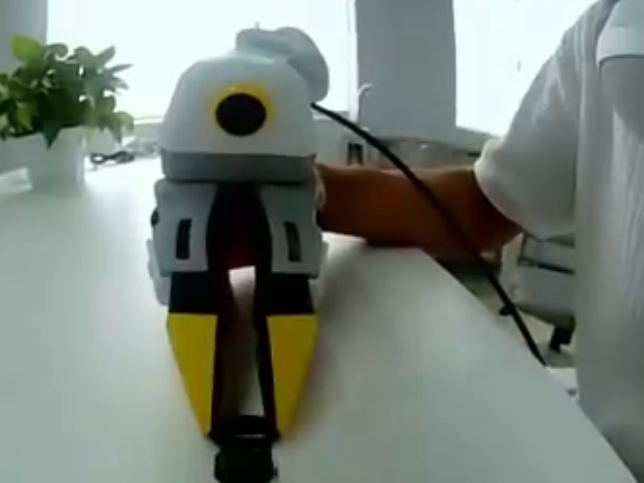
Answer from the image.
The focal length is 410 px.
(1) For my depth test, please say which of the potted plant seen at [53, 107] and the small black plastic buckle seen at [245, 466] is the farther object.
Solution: The potted plant.
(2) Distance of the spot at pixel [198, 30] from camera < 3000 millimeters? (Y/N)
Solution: Y.
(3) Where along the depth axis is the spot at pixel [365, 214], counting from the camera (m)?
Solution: 0.358 meters.
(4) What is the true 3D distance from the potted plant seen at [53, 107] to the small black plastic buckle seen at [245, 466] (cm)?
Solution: 82.1 centimeters.
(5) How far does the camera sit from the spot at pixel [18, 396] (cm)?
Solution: 14.4 centimeters.
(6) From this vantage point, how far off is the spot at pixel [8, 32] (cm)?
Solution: 160.0 centimeters.
